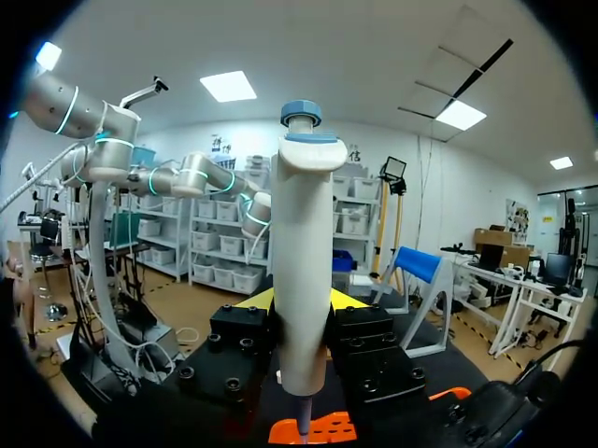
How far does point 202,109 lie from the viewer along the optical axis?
2468mm

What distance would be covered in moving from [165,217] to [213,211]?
1.376m

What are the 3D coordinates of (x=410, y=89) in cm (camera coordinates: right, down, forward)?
(120.5, -145.5, 161.7)

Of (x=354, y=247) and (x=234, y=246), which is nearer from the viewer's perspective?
(x=234, y=246)

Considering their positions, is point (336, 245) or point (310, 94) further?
point (336, 245)

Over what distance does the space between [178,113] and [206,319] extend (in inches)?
122.45

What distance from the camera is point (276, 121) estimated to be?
9.205ft

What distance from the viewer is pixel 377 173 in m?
2.672

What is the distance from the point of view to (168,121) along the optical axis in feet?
8.851

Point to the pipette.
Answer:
[301, 271]

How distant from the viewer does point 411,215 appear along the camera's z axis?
8.574 ft

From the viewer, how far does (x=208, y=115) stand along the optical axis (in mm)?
2674

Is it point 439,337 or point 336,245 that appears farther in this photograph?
point 336,245

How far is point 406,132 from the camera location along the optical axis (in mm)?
2637

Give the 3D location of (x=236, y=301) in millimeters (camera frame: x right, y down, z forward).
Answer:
(-810, 1006, 2166)

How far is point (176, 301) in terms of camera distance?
5.874ft

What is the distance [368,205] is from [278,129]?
175.0cm

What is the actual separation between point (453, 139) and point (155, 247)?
5281mm
